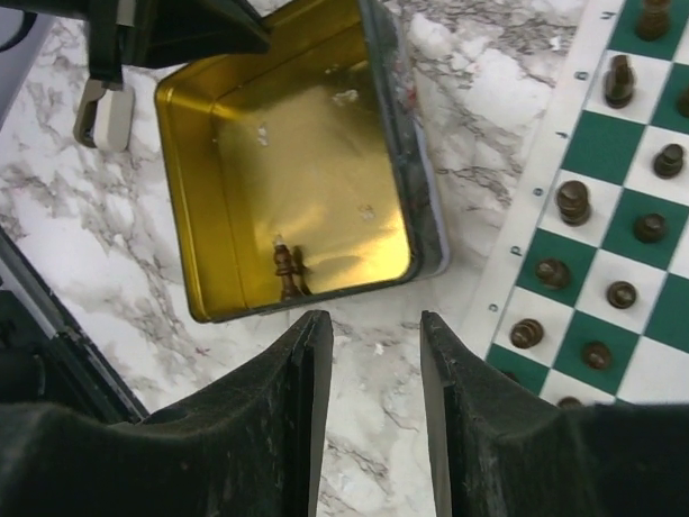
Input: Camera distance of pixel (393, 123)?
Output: 25.1 centimeters
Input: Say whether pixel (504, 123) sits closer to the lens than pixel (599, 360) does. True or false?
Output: false
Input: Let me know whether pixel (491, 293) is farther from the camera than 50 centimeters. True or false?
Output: false
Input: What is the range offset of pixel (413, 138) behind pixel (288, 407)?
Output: 18.1 centimeters
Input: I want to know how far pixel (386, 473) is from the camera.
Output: 31.7 centimeters
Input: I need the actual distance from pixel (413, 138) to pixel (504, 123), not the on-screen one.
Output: 6.9 centimeters
